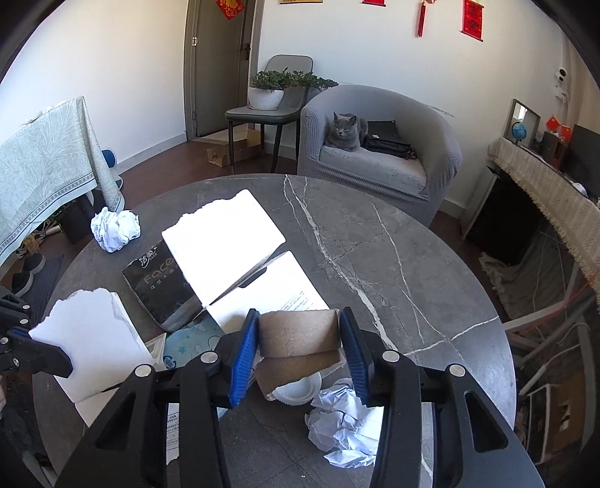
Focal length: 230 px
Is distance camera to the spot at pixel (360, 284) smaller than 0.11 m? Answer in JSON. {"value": false}
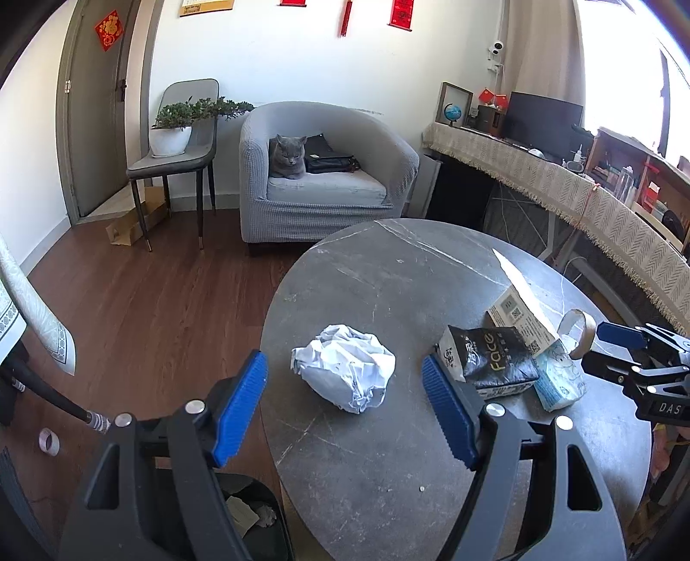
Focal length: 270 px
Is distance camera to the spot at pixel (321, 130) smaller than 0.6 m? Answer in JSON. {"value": false}
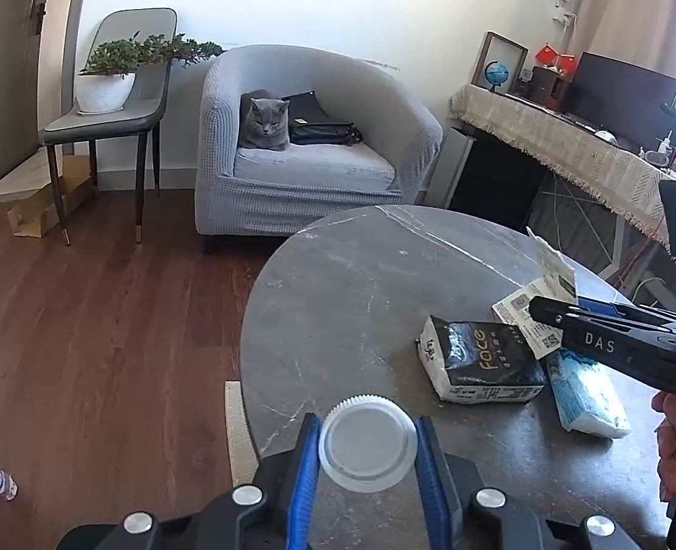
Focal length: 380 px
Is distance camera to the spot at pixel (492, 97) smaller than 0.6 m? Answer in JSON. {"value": false}
